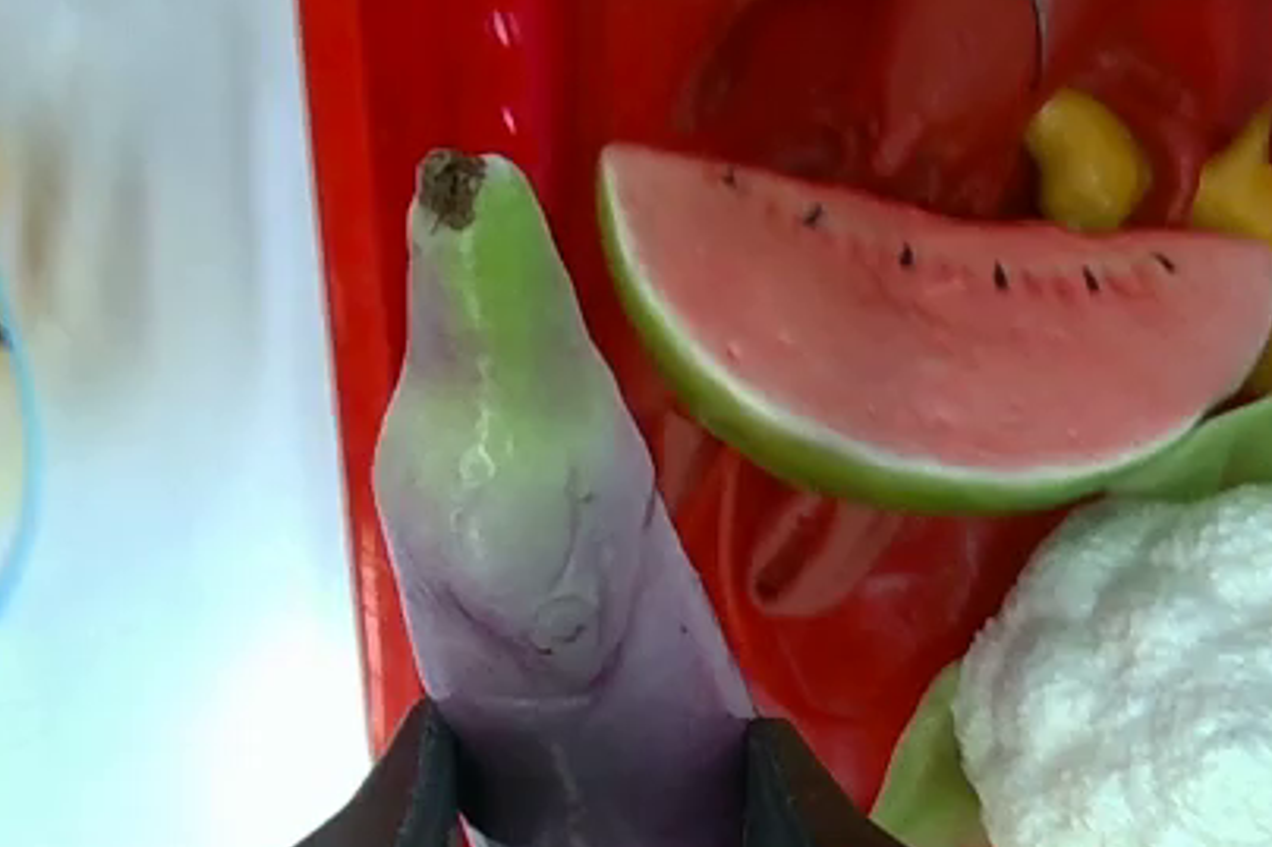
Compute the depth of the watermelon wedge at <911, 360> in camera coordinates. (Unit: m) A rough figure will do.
0.25
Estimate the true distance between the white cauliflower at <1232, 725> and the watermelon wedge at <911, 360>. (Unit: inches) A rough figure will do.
4
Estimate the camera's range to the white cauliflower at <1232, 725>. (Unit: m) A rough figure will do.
0.24
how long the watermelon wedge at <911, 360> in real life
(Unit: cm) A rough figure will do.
12
